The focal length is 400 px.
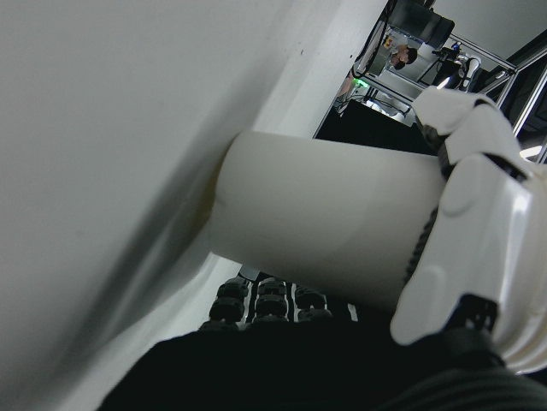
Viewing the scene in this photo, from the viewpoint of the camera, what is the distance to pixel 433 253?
87 millimetres

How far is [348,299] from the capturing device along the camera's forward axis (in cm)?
12.6

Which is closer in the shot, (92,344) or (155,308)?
(92,344)

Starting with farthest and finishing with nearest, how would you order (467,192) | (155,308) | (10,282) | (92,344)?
(155,308) > (92,344) > (467,192) > (10,282)

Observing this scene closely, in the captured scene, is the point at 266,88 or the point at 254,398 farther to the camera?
the point at 266,88

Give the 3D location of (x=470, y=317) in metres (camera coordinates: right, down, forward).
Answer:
(0.040, 0.022, 0.080)

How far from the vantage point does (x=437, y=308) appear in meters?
0.080

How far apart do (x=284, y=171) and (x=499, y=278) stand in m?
0.066

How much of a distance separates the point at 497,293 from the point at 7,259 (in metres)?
0.087

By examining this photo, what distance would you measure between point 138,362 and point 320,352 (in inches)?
1.72

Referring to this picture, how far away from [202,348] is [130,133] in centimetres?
5.1

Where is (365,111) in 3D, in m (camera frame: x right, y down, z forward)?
(0.160, -0.171, 0.701)

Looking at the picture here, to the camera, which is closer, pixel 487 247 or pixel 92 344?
pixel 487 247

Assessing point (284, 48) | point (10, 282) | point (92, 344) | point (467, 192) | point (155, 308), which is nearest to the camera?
point (10, 282)

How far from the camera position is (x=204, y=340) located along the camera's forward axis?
0.095 meters

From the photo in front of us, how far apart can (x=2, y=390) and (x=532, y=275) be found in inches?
4.72

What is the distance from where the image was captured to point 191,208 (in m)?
0.145

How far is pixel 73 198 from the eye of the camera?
2.71 inches

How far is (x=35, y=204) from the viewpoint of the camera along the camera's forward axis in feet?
0.198

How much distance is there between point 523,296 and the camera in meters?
0.090

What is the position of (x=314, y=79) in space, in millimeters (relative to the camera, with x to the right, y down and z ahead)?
(27, -87, 267)

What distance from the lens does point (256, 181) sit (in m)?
0.123

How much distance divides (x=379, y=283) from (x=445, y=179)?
35mm
